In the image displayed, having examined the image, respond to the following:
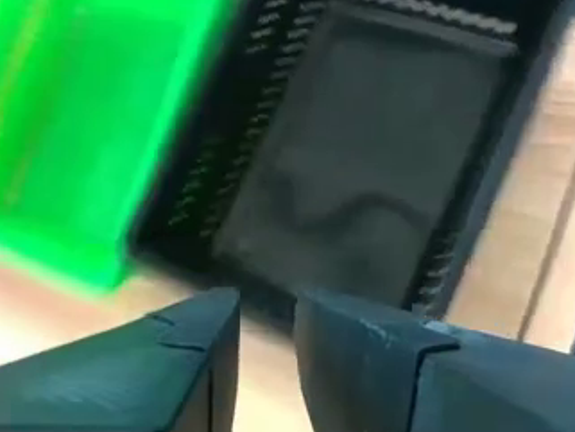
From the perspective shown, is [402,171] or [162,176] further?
[402,171]

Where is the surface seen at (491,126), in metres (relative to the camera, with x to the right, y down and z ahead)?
(0.080, -0.036, 0.242)

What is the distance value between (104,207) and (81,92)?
0.067 metres

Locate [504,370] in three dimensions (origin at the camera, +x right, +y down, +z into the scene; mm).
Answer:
(20, 15, 58)

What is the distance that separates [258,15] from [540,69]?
0.110 metres

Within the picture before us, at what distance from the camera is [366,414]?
0.073m

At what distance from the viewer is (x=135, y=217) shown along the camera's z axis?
0.221m

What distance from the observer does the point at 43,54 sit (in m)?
0.294

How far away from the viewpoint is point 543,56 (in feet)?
0.658

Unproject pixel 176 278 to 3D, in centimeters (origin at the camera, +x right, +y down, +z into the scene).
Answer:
(-4.4, 2.4, 22.3)

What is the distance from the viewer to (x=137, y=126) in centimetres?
29.5

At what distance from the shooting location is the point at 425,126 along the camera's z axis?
256 millimetres

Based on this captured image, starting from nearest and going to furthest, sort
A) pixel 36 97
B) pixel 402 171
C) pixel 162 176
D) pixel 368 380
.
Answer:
pixel 368 380
pixel 162 176
pixel 402 171
pixel 36 97

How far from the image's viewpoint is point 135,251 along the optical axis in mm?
221

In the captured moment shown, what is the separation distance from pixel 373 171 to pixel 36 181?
179 millimetres

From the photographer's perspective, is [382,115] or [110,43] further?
[110,43]

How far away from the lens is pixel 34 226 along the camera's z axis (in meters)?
0.274

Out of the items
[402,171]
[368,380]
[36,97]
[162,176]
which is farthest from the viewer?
[36,97]

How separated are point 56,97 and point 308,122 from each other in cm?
14.4

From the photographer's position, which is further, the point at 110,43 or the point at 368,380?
the point at 110,43

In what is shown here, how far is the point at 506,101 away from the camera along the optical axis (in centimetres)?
23.4

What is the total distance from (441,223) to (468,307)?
0.117ft

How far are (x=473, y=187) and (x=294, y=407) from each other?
0.468 feet
